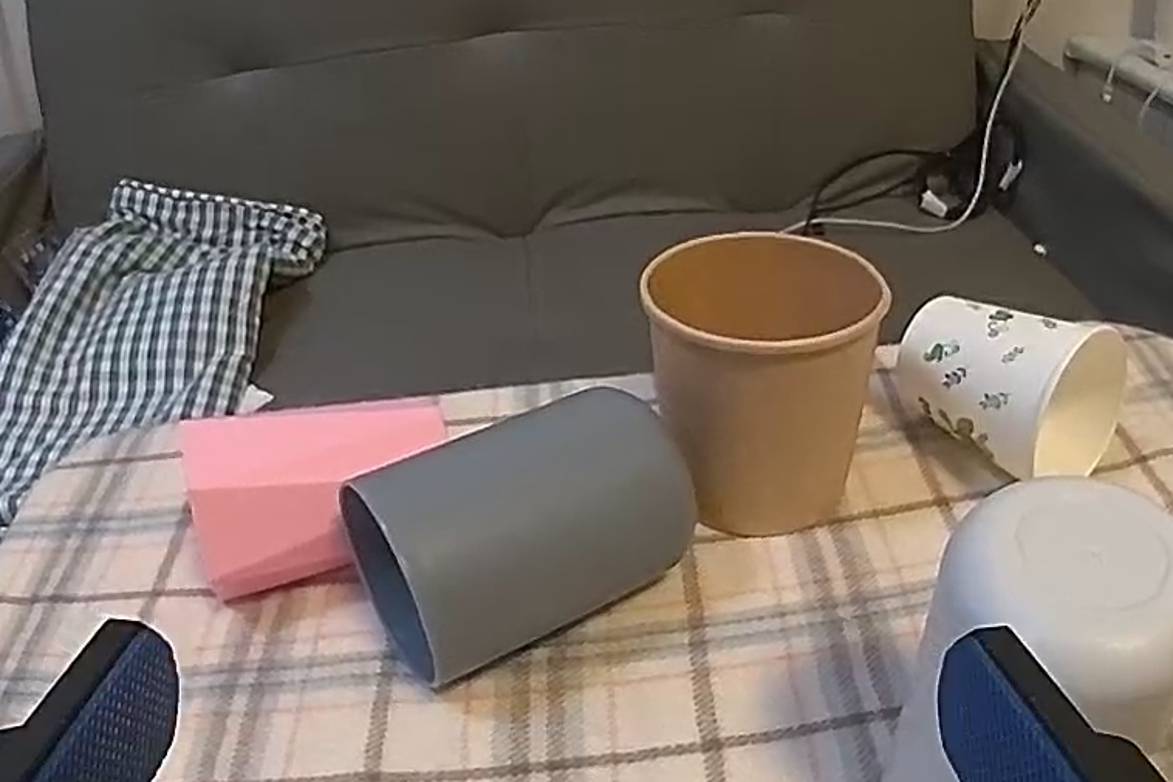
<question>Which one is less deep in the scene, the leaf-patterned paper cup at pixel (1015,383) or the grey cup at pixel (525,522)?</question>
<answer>The grey cup</answer>
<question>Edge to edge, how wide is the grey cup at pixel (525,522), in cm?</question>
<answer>6.8 cm</answer>
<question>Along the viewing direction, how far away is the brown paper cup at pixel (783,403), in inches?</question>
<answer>12.4 in</answer>
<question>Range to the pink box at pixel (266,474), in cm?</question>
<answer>31.5 cm</answer>
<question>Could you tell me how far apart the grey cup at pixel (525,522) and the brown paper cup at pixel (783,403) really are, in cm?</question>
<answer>9.8 cm</answer>
